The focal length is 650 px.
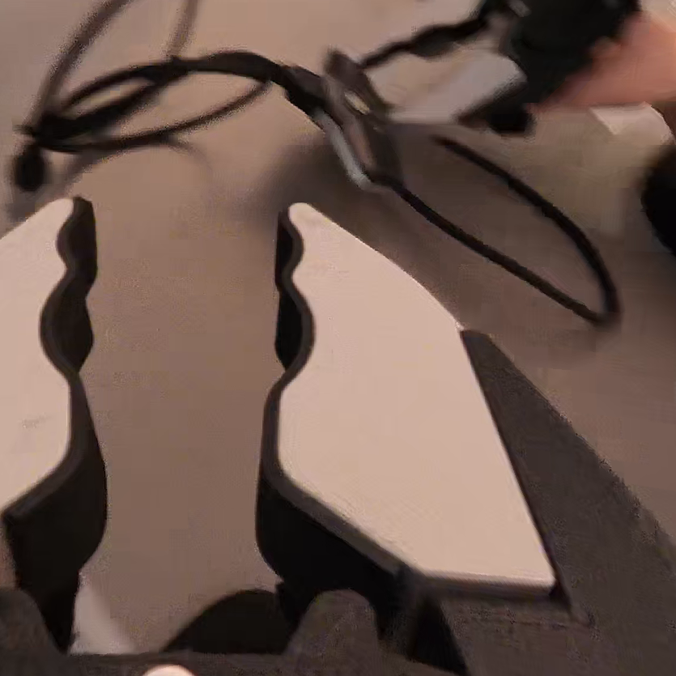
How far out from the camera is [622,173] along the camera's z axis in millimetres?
545

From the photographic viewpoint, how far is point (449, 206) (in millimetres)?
471

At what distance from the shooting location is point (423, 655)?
72 mm

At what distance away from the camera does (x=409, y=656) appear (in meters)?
0.074

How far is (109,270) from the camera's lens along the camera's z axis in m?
0.359

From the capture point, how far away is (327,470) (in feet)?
0.252

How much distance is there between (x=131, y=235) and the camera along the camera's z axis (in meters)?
0.369
